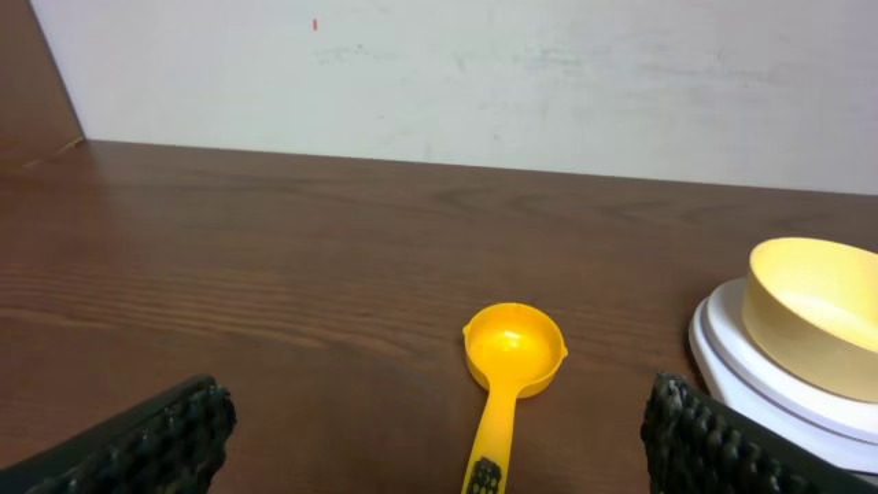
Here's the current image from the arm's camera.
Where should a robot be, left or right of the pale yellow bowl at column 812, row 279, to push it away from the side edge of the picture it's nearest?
right

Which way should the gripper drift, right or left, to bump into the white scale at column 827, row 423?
right

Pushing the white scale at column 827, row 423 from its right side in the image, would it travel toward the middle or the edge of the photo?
the middle

